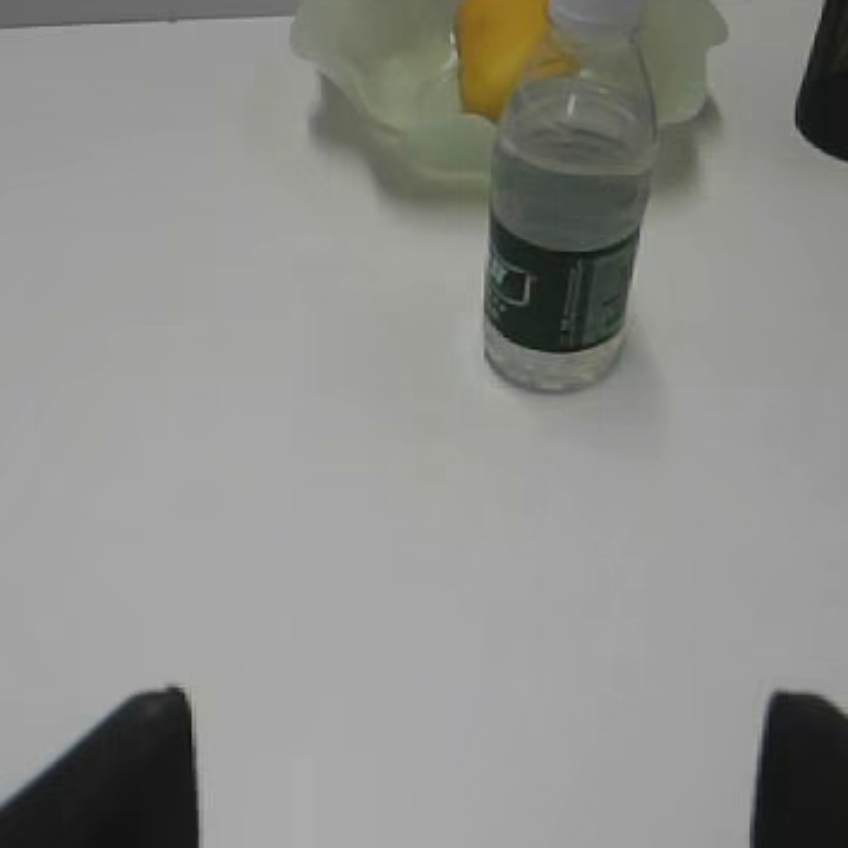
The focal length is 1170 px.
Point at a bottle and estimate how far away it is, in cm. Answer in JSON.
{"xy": [576, 144], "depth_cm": 40.4}
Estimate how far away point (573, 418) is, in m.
0.48
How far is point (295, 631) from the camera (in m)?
0.41
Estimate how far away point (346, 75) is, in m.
0.57
